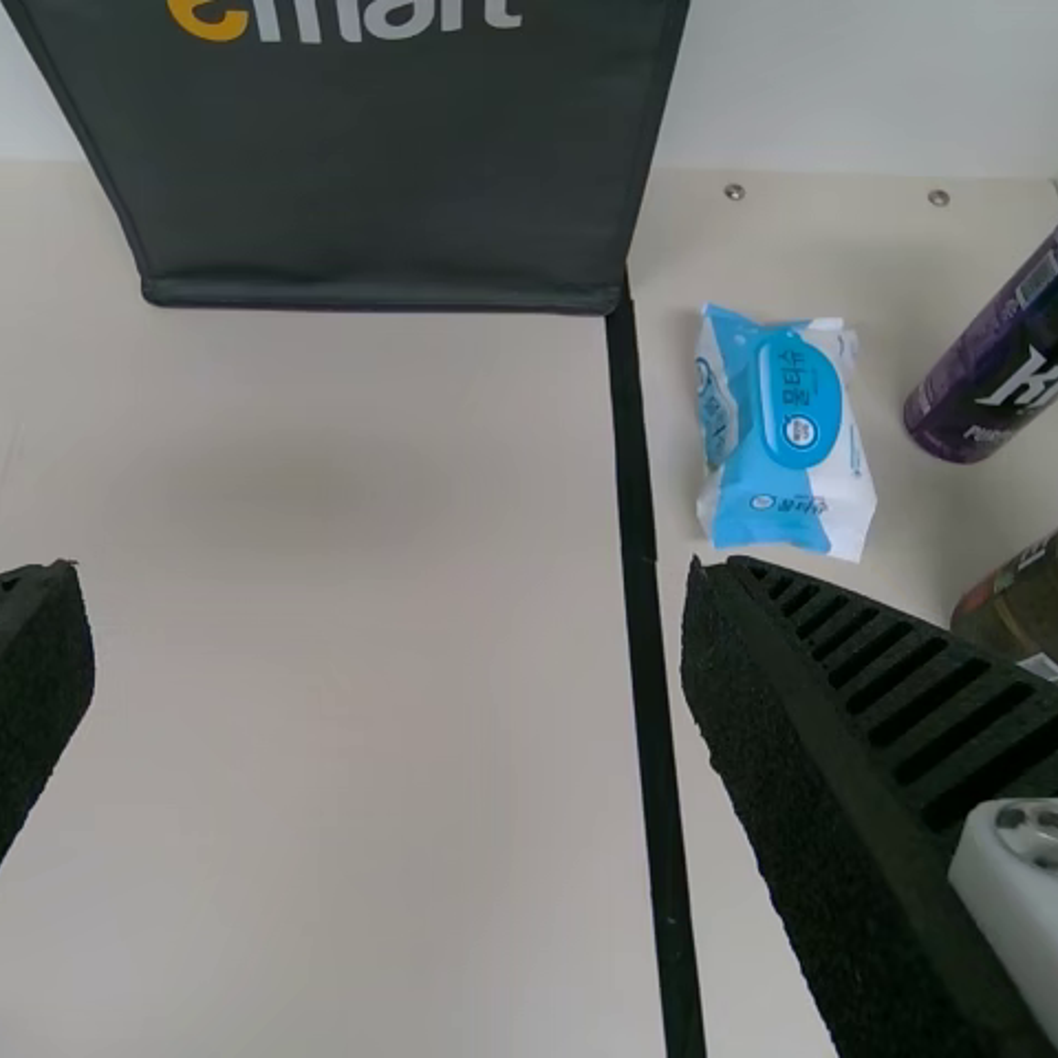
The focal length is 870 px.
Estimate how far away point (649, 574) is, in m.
0.470
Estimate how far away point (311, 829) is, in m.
0.412
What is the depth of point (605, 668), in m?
0.448
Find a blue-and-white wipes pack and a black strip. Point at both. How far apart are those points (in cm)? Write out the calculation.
Blue-and-white wipes pack: at (787, 468), depth ~ 44.0 cm
Black strip: at (631, 439), depth ~ 50.7 cm
Difference across the image ~ 6.9 cm
Depth difference = 50.7 - 44.0 = 6.7 cm
Total distance = sqrt(difference across the image**2 + depth difference**2) = sqrt(6.9**2 + 6.7**2) = 9.6 cm
